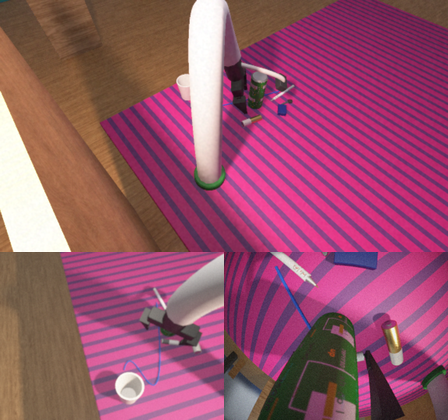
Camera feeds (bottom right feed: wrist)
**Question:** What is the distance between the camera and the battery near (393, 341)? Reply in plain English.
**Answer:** 10.5 cm, roughly.

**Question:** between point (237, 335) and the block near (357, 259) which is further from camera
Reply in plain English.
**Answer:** That would be point (237, 335).

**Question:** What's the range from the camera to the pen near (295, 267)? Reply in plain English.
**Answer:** About 8.3 cm from the camera.

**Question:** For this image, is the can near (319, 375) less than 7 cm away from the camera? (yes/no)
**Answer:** Yes.

